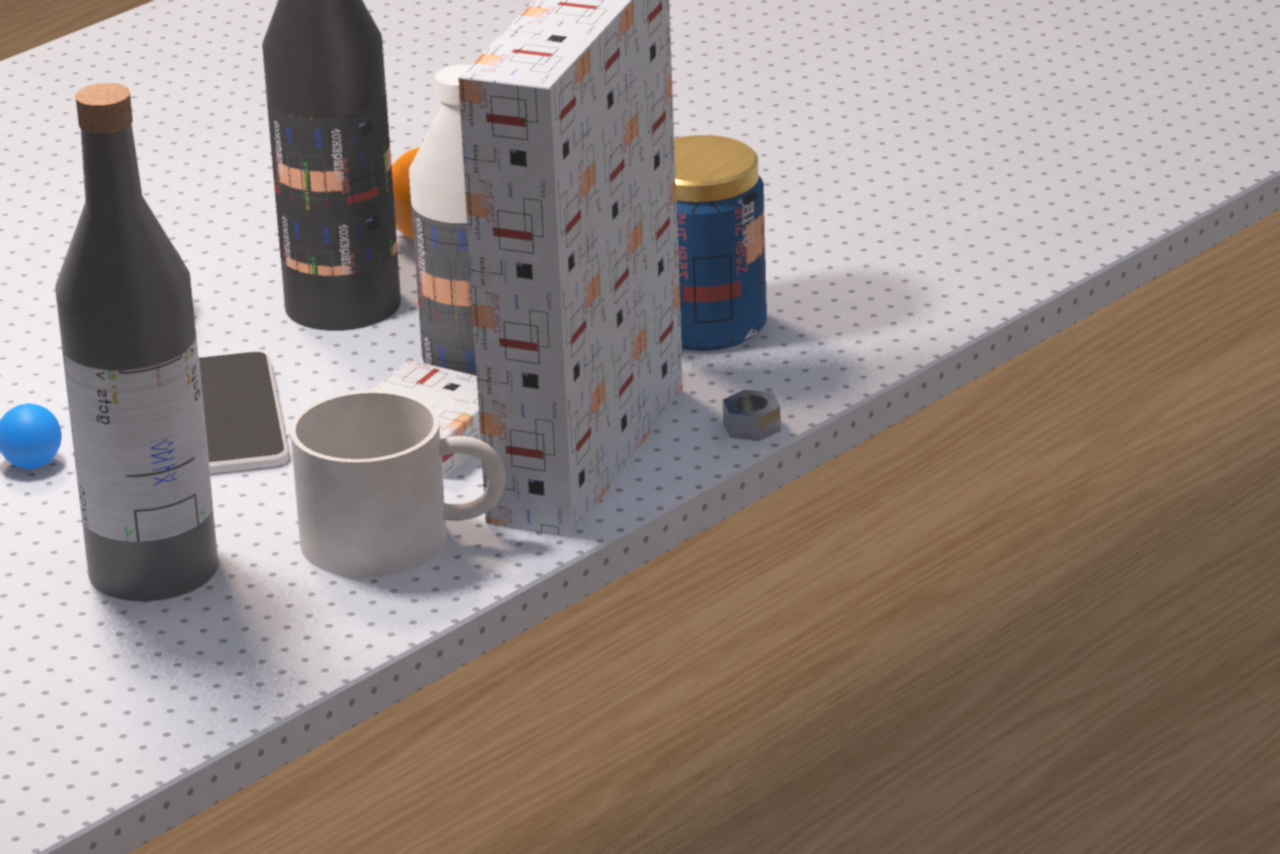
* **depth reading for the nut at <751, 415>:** 249 cm
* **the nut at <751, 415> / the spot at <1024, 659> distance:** 133 cm
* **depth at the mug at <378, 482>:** 235 cm
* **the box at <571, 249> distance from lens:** 234 cm
